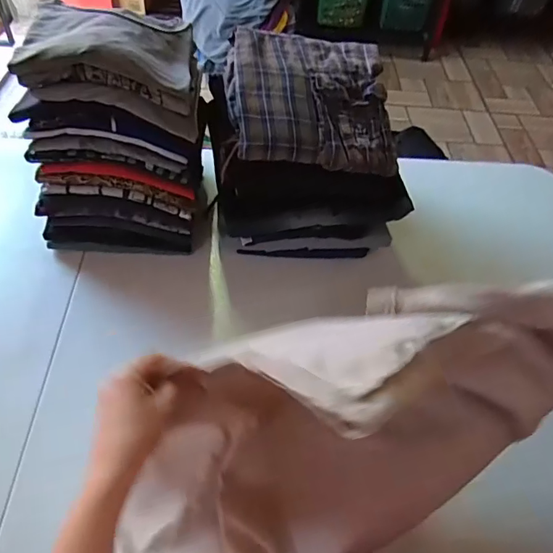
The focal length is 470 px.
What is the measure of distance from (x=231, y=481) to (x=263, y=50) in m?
0.547

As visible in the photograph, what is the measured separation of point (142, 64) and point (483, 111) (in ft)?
7.700

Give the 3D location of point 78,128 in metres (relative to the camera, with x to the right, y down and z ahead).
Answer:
(-0.250, -0.187, 0.597)

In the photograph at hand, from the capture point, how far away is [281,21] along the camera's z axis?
6.850 feet

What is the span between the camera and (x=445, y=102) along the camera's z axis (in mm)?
2484

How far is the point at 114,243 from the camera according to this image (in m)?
0.755

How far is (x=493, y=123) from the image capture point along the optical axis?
2405 mm

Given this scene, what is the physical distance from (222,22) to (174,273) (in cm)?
169.4

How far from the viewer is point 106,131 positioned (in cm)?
60.5

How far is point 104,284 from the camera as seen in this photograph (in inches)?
28.81

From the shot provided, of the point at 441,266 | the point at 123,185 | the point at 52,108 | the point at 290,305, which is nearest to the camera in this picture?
the point at 52,108

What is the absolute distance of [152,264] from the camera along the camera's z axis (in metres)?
0.773

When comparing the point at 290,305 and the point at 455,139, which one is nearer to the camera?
the point at 290,305

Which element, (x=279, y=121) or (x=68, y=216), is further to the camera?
(x=68, y=216)

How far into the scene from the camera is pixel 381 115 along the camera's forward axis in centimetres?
66.0

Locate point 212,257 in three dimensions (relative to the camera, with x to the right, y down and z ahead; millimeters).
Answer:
(-106, -32, 776)

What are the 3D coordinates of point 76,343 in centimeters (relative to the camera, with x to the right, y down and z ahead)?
(-28.1, 9.4, 66.7)

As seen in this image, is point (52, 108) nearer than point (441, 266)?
Yes

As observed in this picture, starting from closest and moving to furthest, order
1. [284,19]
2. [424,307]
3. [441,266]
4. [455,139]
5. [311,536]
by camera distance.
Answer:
[311,536]
[424,307]
[441,266]
[284,19]
[455,139]

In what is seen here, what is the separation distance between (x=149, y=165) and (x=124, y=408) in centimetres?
39.2

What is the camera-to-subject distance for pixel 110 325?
70.0 centimetres

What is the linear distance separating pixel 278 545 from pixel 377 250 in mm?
505

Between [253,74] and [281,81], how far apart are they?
1.45 inches
